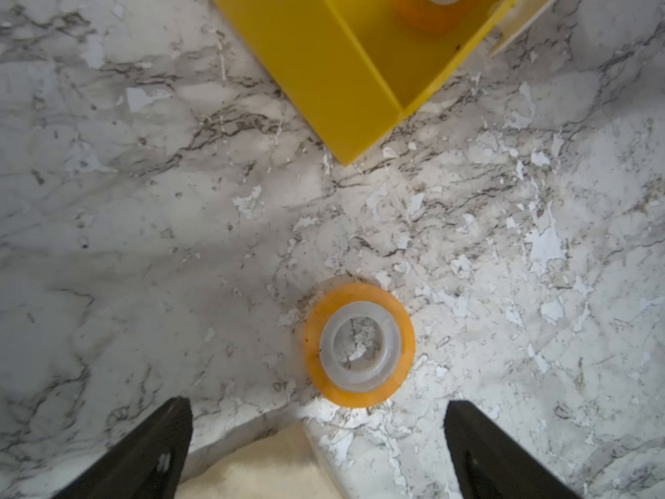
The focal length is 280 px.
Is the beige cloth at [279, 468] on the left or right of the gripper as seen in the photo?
left
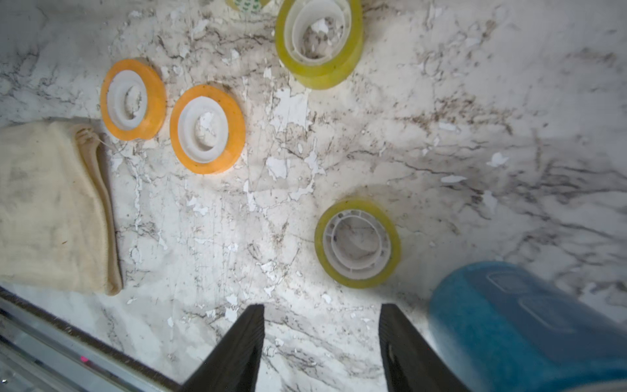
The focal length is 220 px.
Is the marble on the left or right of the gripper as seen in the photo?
right
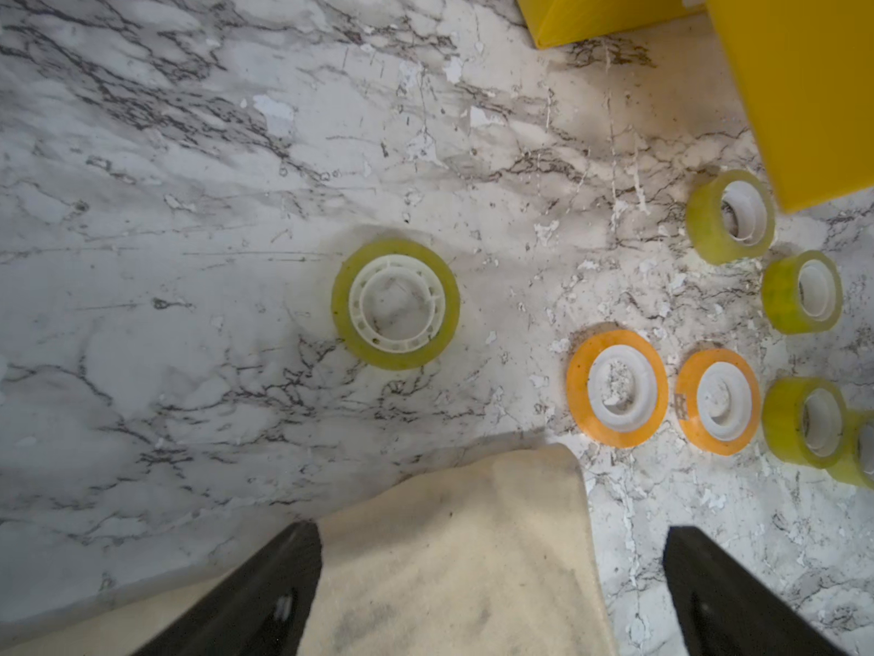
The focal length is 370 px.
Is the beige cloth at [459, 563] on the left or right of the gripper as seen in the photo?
left
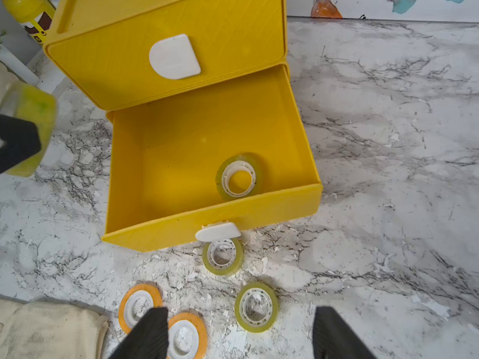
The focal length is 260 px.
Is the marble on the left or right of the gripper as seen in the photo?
right
